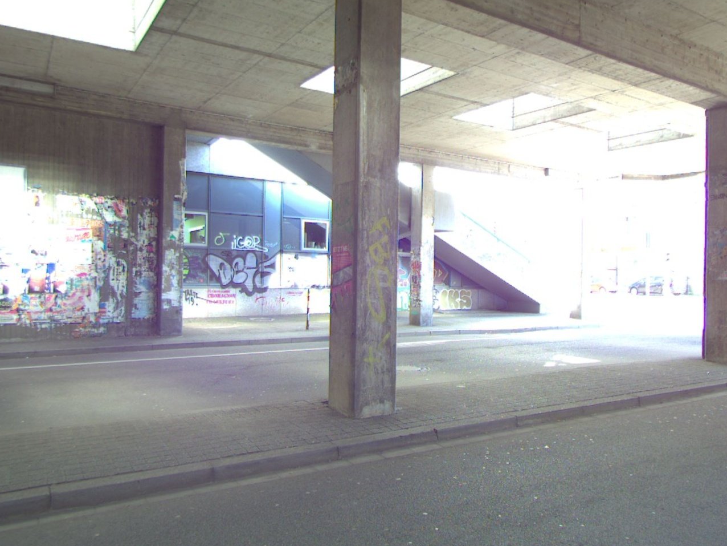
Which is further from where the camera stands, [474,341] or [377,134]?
[474,341]

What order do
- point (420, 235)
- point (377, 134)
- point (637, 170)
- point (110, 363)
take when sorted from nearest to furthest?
point (377, 134) < point (110, 363) < point (420, 235) < point (637, 170)

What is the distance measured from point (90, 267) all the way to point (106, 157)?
224 centimetres

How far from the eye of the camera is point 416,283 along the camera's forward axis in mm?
15936

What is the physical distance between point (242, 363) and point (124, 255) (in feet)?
15.7

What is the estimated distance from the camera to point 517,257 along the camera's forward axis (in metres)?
20.6

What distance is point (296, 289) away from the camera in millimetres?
17916

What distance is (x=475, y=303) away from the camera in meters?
22.1

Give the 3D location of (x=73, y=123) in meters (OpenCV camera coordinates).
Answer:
(-5.93, -2.93, 11.35)

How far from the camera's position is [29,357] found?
30.5ft

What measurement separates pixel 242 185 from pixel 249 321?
4361mm

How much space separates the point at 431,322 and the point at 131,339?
8.12 metres

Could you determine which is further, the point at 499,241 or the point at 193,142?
the point at 499,241

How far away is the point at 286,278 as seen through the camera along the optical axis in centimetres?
1769

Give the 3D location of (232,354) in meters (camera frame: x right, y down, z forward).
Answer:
(-2.31, 1.38, 9.86)

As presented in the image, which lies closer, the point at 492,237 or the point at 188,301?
the point at 188,301

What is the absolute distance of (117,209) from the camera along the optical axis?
11836 millimetres

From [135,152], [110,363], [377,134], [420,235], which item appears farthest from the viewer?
[420,235]

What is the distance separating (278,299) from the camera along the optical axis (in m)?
17.6

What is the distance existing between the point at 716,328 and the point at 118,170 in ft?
38.1

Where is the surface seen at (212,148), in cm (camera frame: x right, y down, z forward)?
(-443, -350, 1633)

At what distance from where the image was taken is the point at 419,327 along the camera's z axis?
14.7 meters

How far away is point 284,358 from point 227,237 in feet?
26.2
